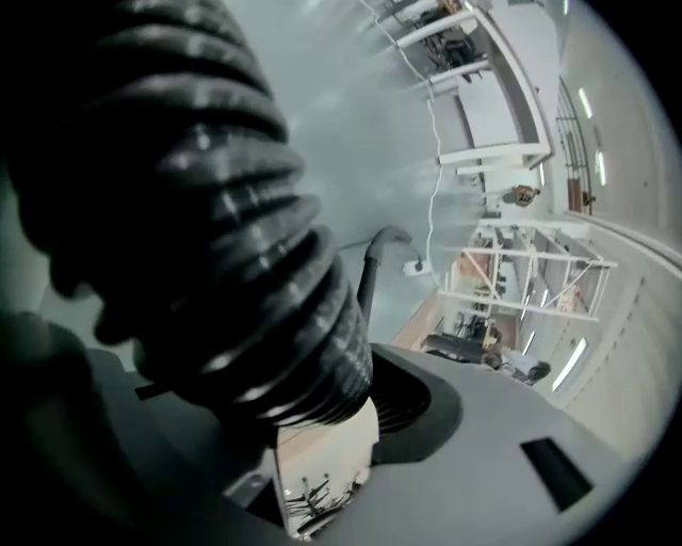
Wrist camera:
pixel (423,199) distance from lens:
0.728 metres
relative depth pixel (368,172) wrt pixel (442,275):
-0.561 metres
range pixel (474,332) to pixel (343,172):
4.649 metres
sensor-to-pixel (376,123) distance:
0.479 metres
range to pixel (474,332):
3.087 metres
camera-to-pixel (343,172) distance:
0.412 metres
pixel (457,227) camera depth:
1.265 metres
